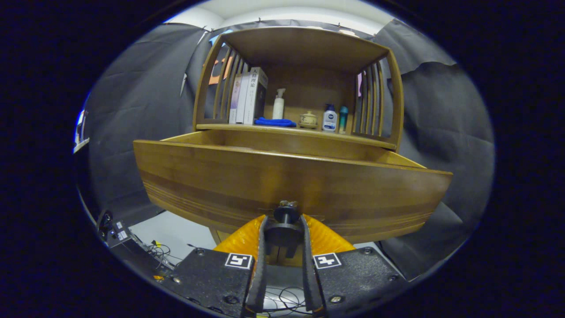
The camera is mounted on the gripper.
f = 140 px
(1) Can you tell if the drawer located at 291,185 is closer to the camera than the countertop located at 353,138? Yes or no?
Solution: Yes
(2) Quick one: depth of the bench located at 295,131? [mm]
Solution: 303 mm
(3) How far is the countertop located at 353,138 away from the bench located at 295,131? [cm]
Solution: 13.6 cm
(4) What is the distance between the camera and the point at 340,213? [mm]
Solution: 155 mm
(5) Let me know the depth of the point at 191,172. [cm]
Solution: 14.7 cm
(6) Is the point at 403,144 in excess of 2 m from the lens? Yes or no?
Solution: No
